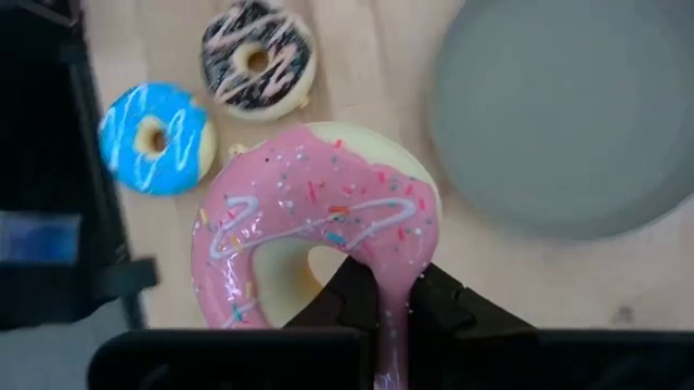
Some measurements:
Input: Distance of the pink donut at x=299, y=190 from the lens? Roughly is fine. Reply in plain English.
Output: I'd estimate 9 centimetres.
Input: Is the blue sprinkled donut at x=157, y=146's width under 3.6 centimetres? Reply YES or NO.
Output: NO
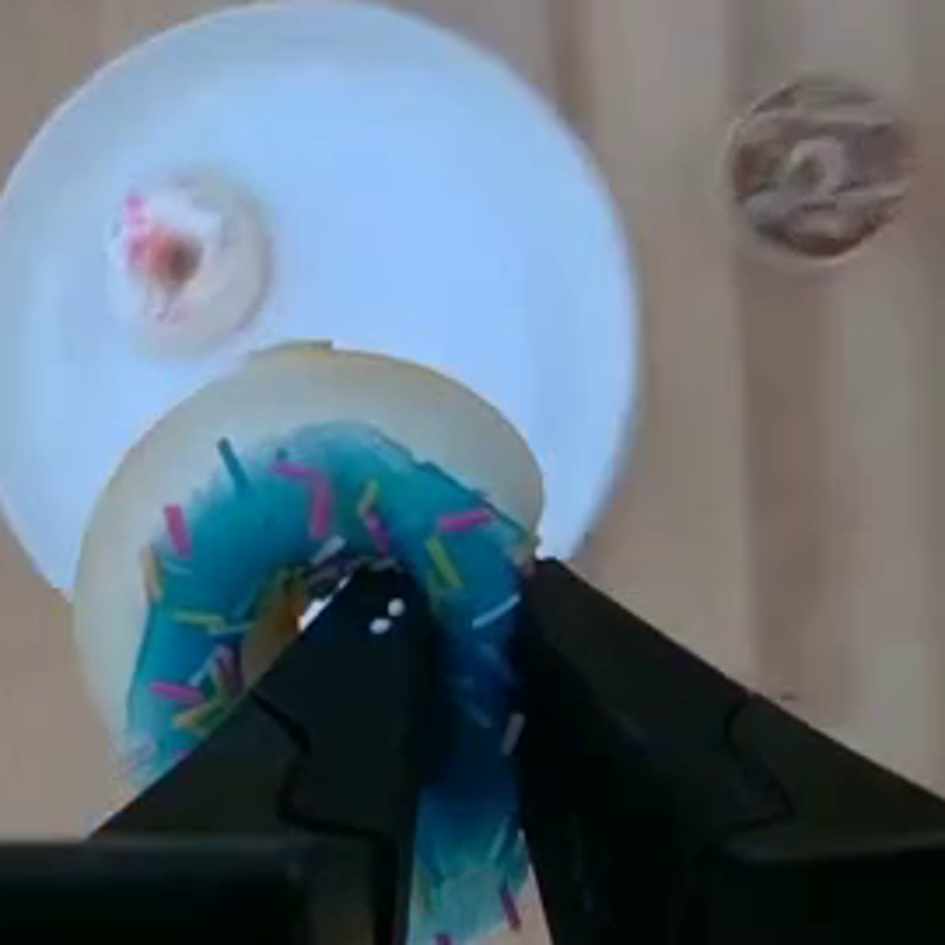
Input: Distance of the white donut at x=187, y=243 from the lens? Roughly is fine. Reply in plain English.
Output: I'd estimate 33 centimetres.
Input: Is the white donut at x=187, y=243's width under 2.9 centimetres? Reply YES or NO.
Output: NO
